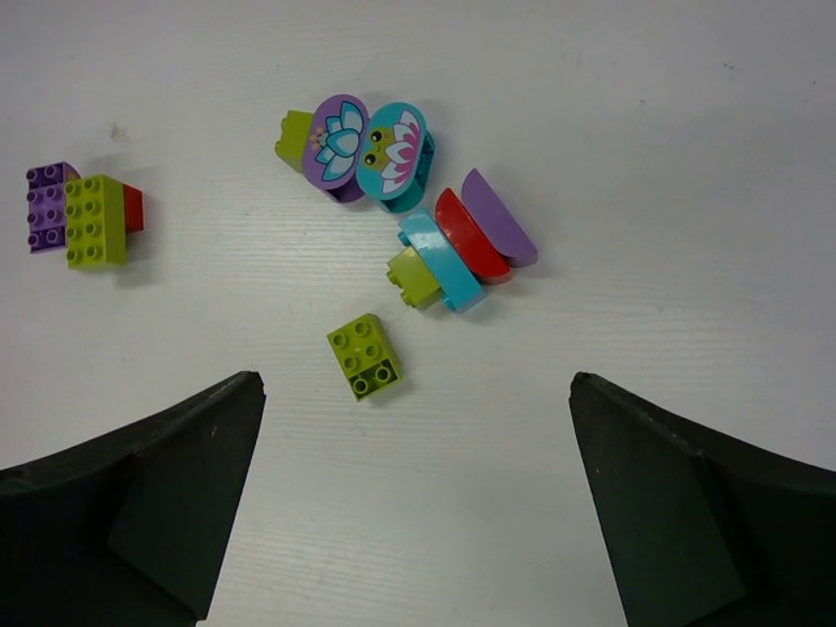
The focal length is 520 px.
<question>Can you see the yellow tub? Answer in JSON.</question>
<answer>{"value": false}</answer>
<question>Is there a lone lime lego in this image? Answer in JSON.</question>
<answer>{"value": true}</answer>
